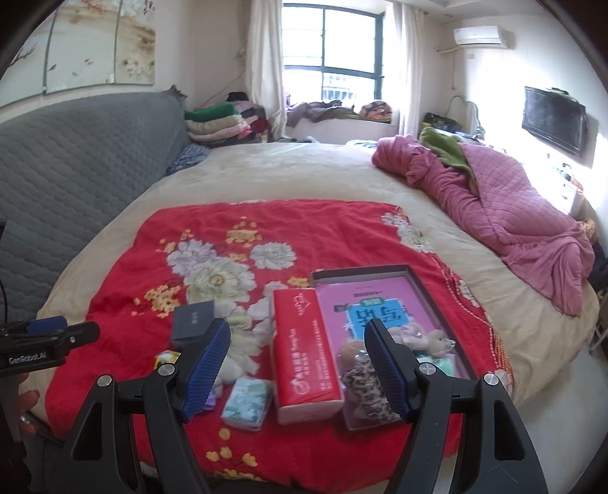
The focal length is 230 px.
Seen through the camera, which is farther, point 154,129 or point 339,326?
point 154,129

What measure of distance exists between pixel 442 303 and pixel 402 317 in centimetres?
10.7

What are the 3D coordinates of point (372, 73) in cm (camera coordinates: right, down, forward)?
(112.6, -288.7, 263.5)

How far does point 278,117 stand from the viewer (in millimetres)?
2248

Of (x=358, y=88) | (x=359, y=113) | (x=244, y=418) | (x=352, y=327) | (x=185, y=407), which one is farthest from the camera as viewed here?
(x=358, y=88)

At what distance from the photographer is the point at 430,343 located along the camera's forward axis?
312 mm

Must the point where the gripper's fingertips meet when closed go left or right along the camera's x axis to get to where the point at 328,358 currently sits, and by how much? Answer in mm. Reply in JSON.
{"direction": "right", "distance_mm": 34}

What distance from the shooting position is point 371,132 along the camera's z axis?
264.7cm

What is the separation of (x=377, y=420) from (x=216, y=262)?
468mm

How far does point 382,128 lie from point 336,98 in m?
0.939

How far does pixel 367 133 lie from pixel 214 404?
3189mm

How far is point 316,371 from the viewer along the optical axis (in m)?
0.247

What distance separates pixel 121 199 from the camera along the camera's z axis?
807mm

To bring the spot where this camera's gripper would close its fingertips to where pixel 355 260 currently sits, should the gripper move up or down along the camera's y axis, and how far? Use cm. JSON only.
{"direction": "up", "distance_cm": 3.7}

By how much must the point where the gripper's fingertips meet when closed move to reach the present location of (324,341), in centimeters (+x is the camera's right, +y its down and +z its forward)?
(3.0, 6.6, 15.2)

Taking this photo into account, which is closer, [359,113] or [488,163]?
[488,163]

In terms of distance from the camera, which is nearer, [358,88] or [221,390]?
[221,390]

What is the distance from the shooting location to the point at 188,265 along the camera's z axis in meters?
0.528

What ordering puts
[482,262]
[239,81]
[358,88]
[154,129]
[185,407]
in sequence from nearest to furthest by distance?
[185,407]
[482,262]
[154,129]
[239,81]
[358,88]

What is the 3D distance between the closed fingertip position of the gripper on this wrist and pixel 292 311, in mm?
189

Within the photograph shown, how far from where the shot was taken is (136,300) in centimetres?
41.0

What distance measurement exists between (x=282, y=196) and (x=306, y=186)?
0.470 feet

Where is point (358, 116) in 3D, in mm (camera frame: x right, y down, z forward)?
(755, -1852, 2557)

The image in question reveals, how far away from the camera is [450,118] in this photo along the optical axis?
2.392m

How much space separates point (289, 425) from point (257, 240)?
452mm

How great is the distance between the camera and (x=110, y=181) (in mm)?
729

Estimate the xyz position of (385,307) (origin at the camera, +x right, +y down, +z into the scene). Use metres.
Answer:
(0.164, 0.090, 0.421)
